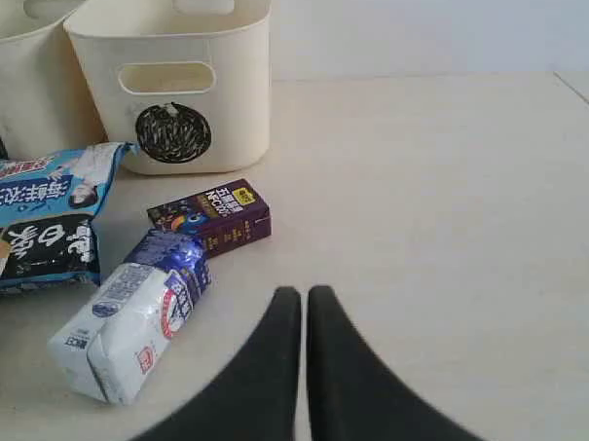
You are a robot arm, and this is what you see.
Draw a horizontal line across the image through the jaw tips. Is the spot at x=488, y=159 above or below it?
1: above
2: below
1: above
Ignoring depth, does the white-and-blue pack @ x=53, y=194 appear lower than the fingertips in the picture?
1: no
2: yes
1: no
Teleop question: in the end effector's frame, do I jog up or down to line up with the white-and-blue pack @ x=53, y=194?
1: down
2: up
1: down
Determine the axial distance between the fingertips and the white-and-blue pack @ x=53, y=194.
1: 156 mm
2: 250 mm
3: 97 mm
2: 250 mm
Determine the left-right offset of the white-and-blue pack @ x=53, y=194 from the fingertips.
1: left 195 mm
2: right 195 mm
1: left 195 mm
